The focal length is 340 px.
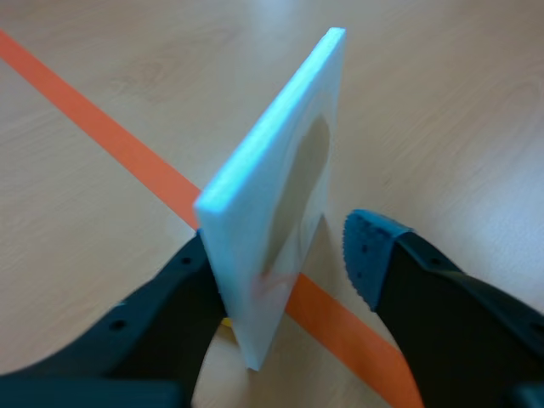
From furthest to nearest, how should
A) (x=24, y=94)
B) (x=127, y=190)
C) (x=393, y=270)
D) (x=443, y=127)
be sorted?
(x=24, y=94), (x=443, y=127), (x=127, y=190), (x=393, y=270)

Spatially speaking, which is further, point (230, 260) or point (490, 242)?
point (490, 242)

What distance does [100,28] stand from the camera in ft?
0.96

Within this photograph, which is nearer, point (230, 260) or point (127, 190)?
point (230, 260)

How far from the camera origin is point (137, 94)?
23.8 cm

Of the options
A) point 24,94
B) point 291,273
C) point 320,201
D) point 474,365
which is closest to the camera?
point 474,365

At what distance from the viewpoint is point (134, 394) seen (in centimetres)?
5.1

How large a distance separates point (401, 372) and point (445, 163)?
0.403ft

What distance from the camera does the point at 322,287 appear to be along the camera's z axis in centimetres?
15.4

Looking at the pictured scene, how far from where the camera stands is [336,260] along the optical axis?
0.16 metres

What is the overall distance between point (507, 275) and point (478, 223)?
0.03 metres

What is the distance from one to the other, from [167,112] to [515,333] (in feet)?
0.72

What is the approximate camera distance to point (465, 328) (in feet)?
0.27

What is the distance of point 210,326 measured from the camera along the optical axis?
10.7 centimetres

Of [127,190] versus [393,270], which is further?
[127,190]

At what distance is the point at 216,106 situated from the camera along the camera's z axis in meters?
0.23

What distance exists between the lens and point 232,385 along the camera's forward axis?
0.13m

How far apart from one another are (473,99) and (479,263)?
12.9cm

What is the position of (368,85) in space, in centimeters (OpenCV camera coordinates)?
(6.7, -9.0, 24.0)

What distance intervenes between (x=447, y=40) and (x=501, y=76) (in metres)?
0.06

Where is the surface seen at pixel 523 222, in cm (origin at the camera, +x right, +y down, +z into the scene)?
(12.9, 0.6, 17.2)

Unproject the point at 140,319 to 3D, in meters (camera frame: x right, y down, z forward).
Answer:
(-0.031, 0.025, 0.077)

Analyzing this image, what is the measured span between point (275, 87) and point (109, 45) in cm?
15.2
